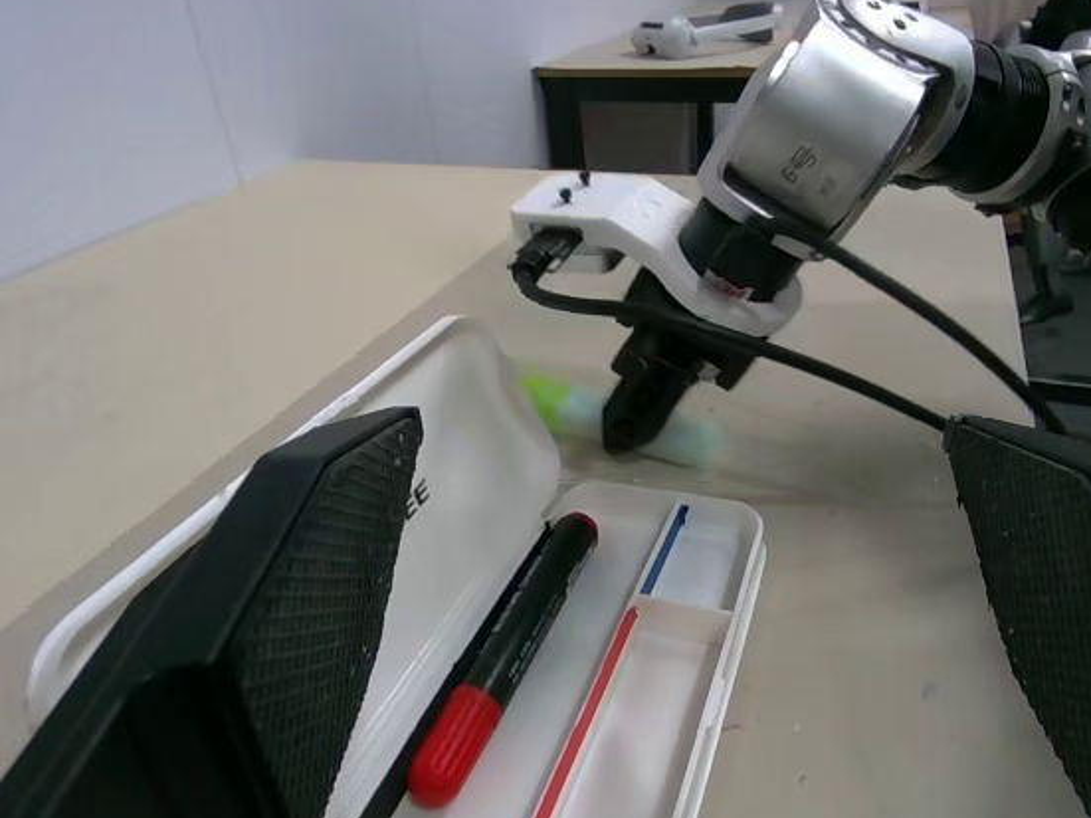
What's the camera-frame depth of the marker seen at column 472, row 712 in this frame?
About 237 millimeters.

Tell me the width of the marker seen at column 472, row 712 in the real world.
It measures about 16 millimeters.

